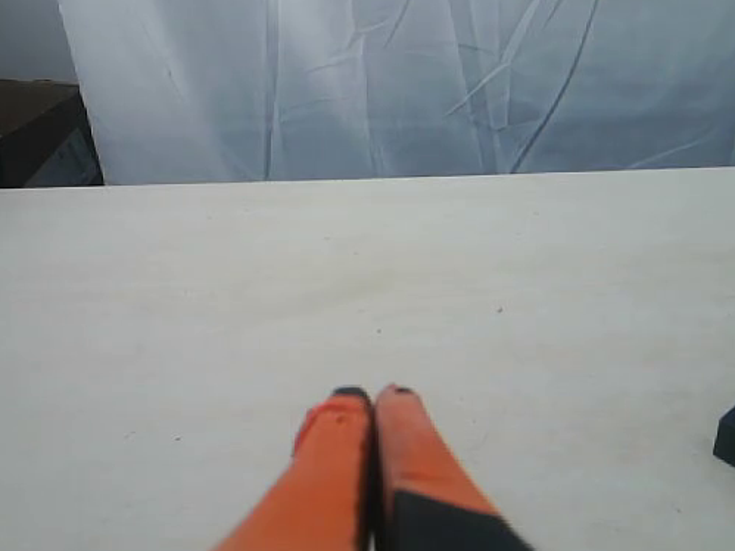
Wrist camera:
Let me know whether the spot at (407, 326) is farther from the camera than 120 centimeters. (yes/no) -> No.
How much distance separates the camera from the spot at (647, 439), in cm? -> 39.5 centimeters.
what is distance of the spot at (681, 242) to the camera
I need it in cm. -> 58.0 centimeters.
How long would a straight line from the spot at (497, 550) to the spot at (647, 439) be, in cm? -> 35.3 centimeters.
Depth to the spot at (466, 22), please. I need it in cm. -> 77.1 centimeters.
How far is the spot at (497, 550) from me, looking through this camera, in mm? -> 75 millimeters.
